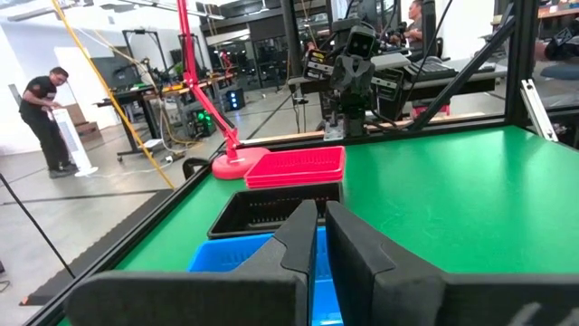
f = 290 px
- the blue basket at (226, 258) depth: 30.9 cm.
- camera-to-point (293, 90) distance: 117.4 cm.
- point (161, 37) camera depth: 466.8 cm.
- point (293, 90) / point (364, 76) distance: 66.9 cm.
